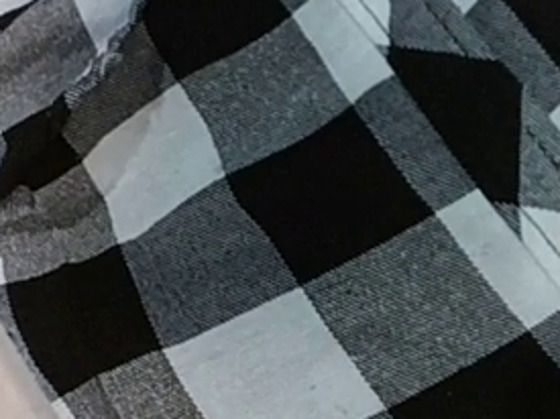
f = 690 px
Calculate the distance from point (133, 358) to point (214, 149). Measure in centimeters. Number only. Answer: 6.4
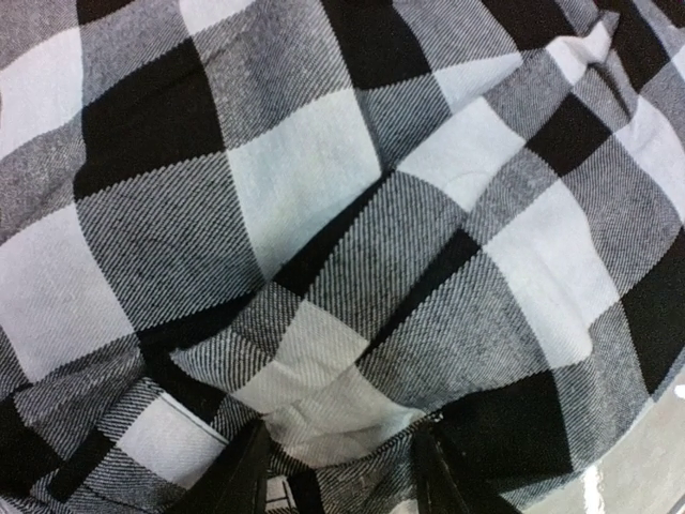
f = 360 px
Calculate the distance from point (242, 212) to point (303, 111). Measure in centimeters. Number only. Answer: 3.1
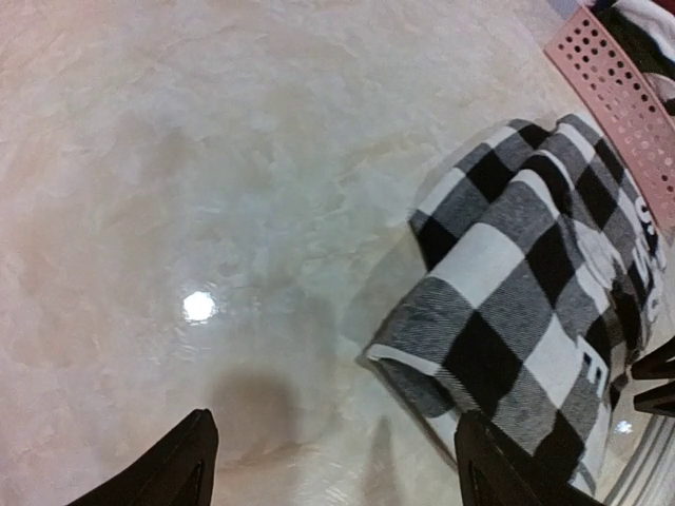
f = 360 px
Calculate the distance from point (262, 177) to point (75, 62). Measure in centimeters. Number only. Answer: 15.1
